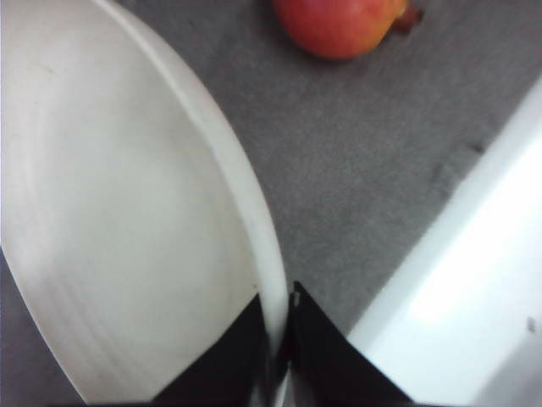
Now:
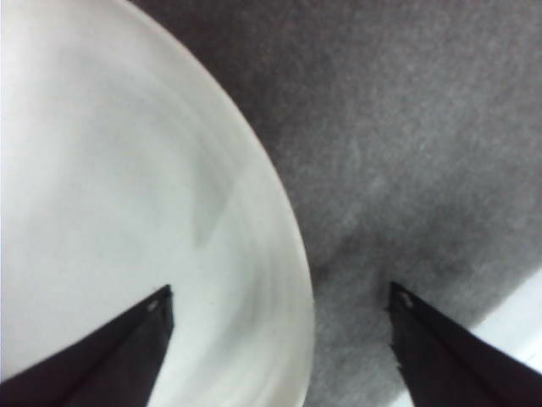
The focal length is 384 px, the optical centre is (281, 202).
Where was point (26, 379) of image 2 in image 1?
on the gripper
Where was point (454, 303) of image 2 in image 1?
[395, 241]
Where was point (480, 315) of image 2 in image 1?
[408, 246]
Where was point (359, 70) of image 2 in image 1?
[350, 131]
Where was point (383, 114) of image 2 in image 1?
[361, 149]
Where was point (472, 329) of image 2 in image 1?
[405, 255]
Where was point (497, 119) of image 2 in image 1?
[407, 153]
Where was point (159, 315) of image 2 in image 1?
on the gripper
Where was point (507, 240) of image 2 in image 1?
[416, 207]
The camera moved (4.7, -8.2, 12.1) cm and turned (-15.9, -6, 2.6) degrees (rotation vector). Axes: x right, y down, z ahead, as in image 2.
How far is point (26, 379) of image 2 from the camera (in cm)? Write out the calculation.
In image 1: it moves with the camera, so can't triangulate
Estimated depth: about 7.2 cm
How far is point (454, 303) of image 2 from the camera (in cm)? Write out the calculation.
In image 1: (395, 241)
Lens distortion: small
Corrected for the turn = (395, 241) rotated by (15.9, 6, -2.6) degrees = (442, 126)
Disparity in y = 126 - 303 = -177 px
Pixels from centre = 126 - 202 = -76 px
Depth = (focal length * move down - pixels from centre * move ahead) / disparity = (384 * (-8.2) - (-76) * 12.1) / (-177) = (-3148.8 - (-919.6)) / (-177) = -2229.2 / (-177) = 12.6 cm
